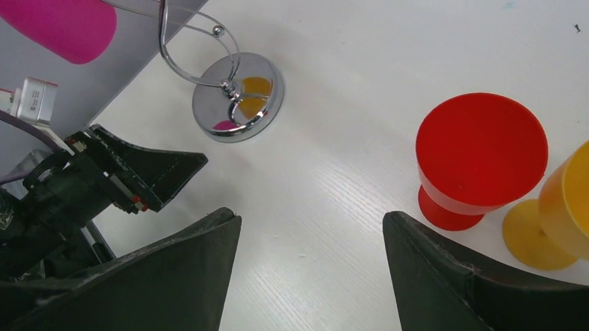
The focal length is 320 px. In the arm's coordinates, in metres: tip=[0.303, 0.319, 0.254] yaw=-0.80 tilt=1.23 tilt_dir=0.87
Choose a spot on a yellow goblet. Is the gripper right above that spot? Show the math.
Yellow goblet: at (571, 225)
Going straight down, the gripper lands at: (372, 264)
Error right in the image ≈ 0.141 m
Error up in the image ≈ 0.007 m
Image right, in the arm's axes = (cos(yaw), sin(yaw)) = (cos(-0.80), sin(-0.80)) = (0.697, -0.717)
Image up, in the arm's axes = (-sin(yaw), cos(yaw)) = (0.717, 0.697)
Move = error right * image right + error up * image up = 0.141 * (0.697, -0.717) + 0.007 * (0.717, 0.697) = (0.103, -0.096) m
Target = tip + move = (0.303, 0.319) + (0.103, -0.096) = (0.406, 0.223) m
Distance to move = sqrt(0.103^2 + (-0.096)^2) = 0.141 m
Lined up (within 0.02 m)? 0.141 >= 0.02, so no
